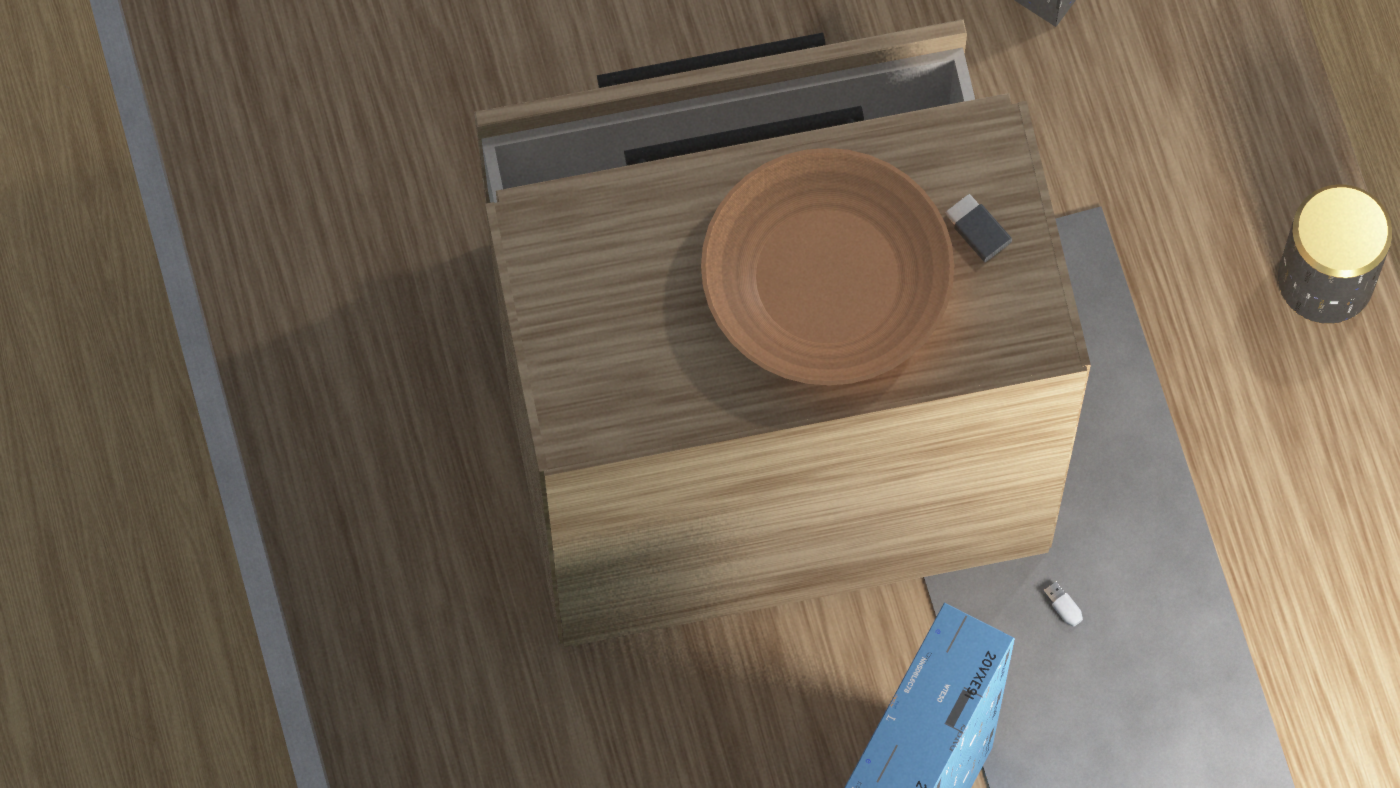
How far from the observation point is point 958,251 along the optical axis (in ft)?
10.68

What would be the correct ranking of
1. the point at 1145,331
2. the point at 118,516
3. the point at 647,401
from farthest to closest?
1. the point at 118,516
2. the point at 1145,331
3. the point at 647,401

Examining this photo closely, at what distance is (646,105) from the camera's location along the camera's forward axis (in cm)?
346.8

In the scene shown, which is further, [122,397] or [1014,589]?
[122,397]

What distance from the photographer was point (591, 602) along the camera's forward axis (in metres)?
3.50

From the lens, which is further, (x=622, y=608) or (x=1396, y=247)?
(x=1396, y=247)

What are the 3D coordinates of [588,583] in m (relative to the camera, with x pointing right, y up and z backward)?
(-0.080, -0.135, -3.455)

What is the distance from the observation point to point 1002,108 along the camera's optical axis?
3.29m

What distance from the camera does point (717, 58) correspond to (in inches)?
138.58

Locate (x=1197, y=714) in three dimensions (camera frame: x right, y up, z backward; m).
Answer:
(0.368, -0.237, -3.577)

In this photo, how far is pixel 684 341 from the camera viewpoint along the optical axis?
3.23 m

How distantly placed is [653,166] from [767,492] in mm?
242

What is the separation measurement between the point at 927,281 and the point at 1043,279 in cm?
8.0

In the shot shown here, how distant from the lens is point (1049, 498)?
3.49 meters

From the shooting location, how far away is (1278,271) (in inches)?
145.03

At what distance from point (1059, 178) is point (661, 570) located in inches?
19.47

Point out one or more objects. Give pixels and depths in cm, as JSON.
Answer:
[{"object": "plate", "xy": [827, 266], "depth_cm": 324.8}, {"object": "plug", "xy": [1063, 604], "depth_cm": 359.4}]

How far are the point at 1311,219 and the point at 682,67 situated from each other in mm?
484
